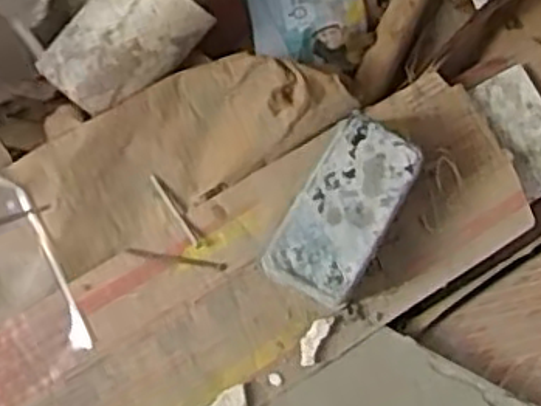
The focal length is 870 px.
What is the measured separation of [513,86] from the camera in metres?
0.734

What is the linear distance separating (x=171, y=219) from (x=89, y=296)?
8.5 centimetres

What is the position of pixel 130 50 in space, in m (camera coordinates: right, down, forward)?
(-0.111, -0.123, 0.713)

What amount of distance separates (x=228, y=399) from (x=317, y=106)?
24.1 cm

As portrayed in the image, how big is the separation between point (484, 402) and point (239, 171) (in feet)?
0.982

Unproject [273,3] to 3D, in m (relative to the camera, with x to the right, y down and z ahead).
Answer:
(0.003, -0.180, 0.781)

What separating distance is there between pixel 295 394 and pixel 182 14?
317 mm

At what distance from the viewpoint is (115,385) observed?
2.264ft

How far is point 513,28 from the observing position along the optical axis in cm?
75.9

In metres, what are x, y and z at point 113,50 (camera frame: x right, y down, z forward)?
(-0.123, -0.122, 0.710)

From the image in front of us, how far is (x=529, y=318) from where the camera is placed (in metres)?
0.620

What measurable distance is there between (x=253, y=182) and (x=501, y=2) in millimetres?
277

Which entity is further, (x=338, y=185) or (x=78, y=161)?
(x=78, y=161)

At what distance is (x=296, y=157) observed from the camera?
2.329 ft

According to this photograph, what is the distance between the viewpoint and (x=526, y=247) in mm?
721

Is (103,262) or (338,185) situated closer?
(338,185)

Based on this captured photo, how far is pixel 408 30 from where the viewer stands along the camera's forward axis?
754mm

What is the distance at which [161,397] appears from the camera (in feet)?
2.269

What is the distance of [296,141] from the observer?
28.03 inches

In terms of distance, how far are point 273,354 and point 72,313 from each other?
0.512ft
